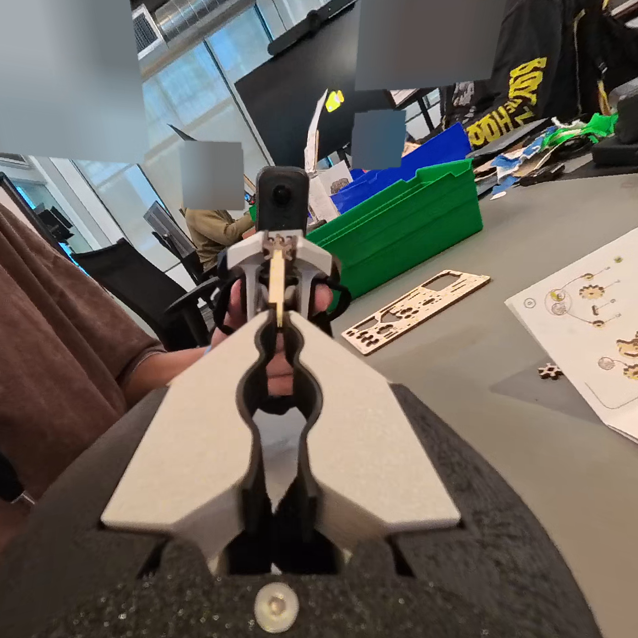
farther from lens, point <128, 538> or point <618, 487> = point <618, 487>
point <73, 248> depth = 4.3 m
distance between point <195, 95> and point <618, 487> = 5.7 m
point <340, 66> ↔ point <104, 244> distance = 3.4 m
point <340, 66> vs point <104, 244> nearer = point <340, 66>
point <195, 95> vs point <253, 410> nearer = point <253, 410>
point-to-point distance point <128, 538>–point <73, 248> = 5.3 m
